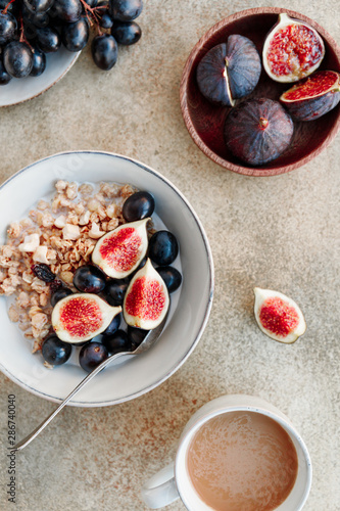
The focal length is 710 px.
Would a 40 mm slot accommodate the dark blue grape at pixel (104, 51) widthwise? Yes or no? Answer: yes
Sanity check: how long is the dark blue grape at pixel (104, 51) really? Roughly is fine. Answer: about 25 mm
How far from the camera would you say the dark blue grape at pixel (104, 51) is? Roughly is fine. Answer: about 496 mm
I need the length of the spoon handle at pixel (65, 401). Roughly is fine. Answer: about 102 mm
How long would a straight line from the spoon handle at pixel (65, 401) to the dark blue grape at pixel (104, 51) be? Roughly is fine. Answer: about 241 mm
